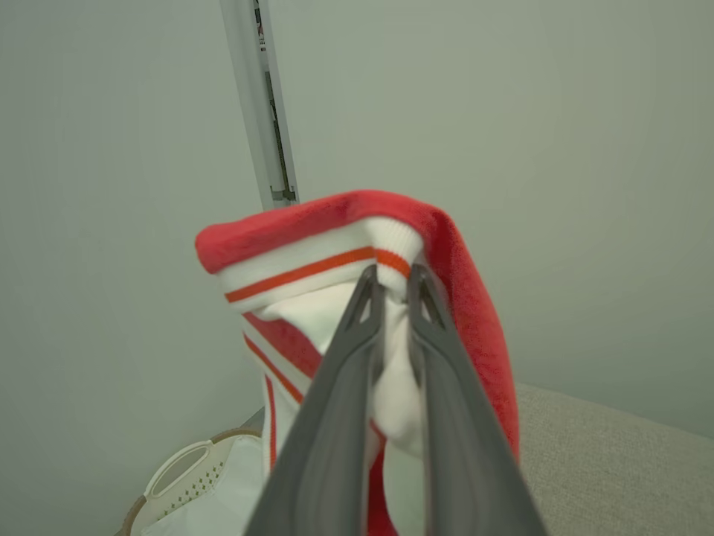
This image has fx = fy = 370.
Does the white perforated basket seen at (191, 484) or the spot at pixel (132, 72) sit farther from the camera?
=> The white perforated basket seen at (191, 484).
